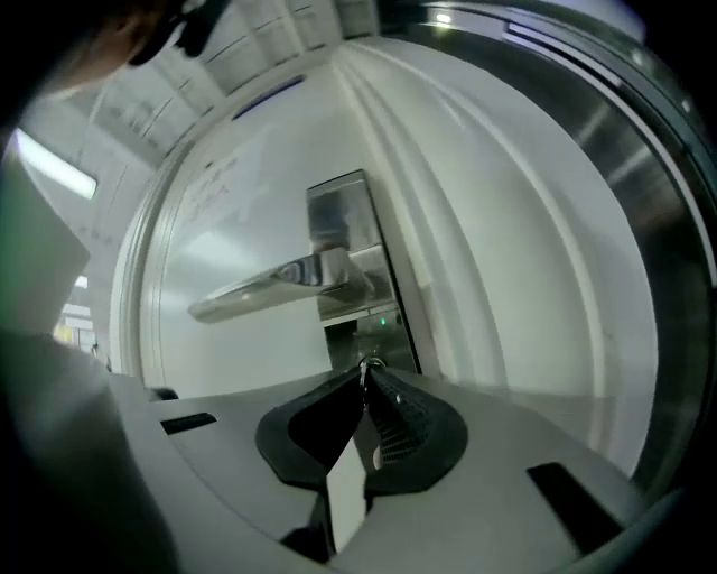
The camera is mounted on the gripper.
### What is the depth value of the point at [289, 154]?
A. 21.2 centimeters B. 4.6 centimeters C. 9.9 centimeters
A

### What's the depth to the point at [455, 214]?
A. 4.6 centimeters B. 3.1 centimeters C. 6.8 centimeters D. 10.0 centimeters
D

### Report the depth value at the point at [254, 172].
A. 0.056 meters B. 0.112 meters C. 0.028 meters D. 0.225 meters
D

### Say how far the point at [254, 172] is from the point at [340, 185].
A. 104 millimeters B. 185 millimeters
B

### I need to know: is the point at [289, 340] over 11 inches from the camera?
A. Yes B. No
B

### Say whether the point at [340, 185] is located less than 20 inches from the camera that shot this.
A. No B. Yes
B

